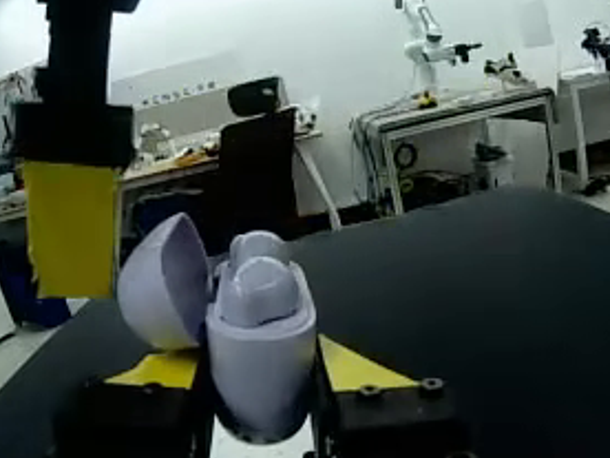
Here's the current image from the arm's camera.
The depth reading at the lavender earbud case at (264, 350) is 9.0 centimetres.
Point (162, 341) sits 9.3 centimetres from the camera.
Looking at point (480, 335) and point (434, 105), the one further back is point (434, 105).
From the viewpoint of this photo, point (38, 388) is 38.8 centimetres away.
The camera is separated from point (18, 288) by 251.0 centimetres.
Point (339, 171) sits 309.5 centimetres from the camera.
